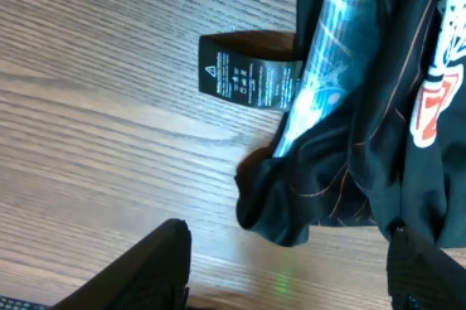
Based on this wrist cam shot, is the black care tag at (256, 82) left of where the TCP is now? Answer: Yes
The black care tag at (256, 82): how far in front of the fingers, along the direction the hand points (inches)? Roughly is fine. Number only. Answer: 4
